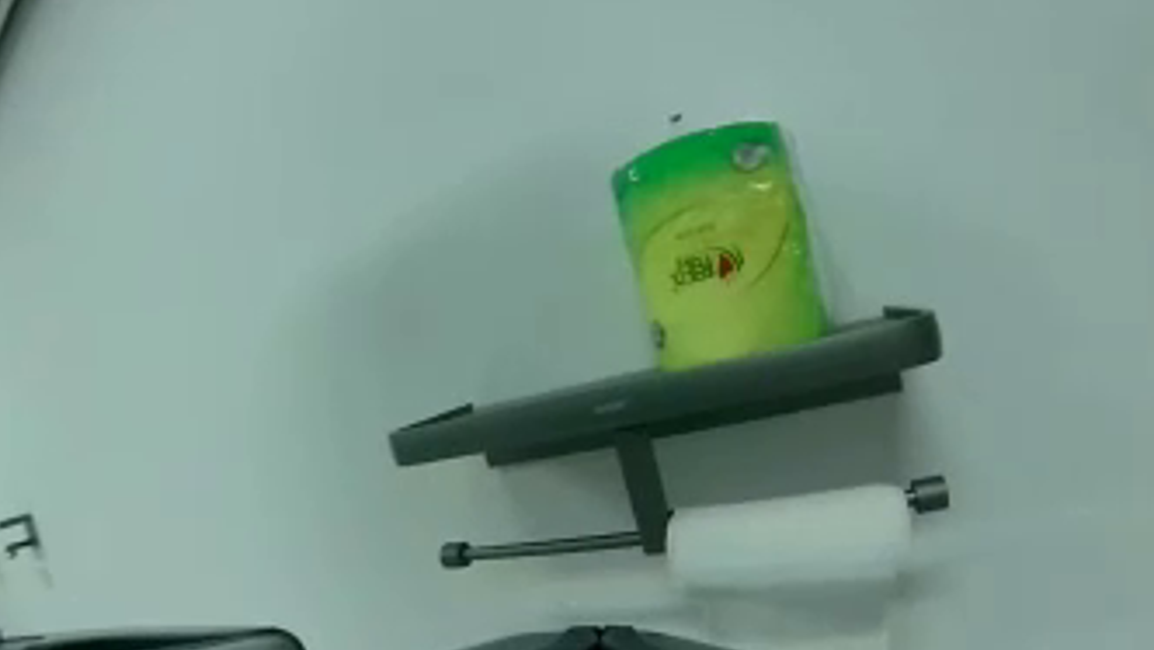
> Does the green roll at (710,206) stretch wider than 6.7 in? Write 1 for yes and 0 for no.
0
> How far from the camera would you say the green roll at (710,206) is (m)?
0.220
